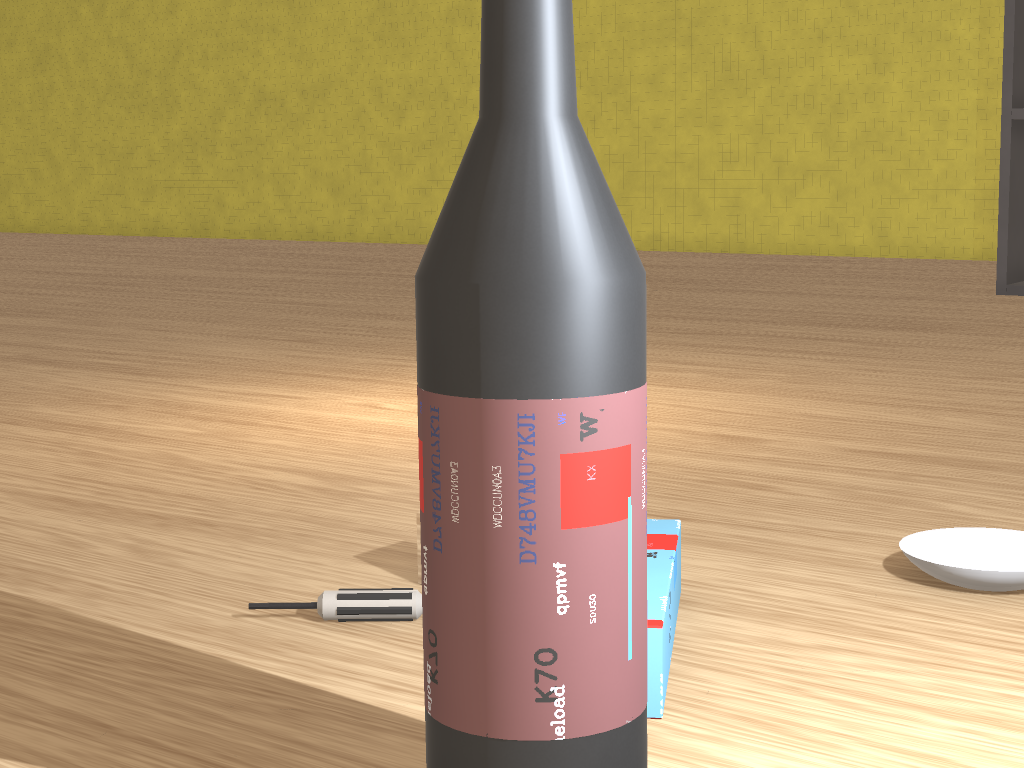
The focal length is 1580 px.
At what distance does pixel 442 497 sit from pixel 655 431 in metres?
0.78

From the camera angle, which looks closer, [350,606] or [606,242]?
[606,242]

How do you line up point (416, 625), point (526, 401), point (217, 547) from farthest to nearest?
point (217, 547) → point (416, 625) → point (526, 401)

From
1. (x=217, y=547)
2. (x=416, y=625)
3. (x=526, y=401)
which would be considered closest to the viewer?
(x=526, y=401)

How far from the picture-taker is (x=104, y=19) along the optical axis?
453.5cm

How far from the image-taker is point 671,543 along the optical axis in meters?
0.76

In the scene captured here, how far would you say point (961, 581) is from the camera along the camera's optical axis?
2.611ft

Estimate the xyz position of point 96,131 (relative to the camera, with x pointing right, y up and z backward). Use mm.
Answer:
(-1217, 739, -4616)

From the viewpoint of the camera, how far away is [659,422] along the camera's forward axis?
4.328 feet

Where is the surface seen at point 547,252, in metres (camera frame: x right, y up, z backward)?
(0.011, 0.040, -0.484)

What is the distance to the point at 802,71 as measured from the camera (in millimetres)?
3286

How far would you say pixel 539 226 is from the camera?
1.595 ft

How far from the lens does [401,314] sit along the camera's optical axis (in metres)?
2.23

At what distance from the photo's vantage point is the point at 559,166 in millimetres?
493

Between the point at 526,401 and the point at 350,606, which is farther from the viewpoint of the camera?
the point at 350,606

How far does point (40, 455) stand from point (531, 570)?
808mm

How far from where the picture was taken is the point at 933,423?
129.5 centimetres

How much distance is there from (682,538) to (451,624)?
433mm

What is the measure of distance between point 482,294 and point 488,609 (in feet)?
0.33

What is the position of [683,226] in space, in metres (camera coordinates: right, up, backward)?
(0.381, 0.350, -3.499)

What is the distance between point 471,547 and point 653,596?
0.614 feet

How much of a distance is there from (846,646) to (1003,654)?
6.9cm
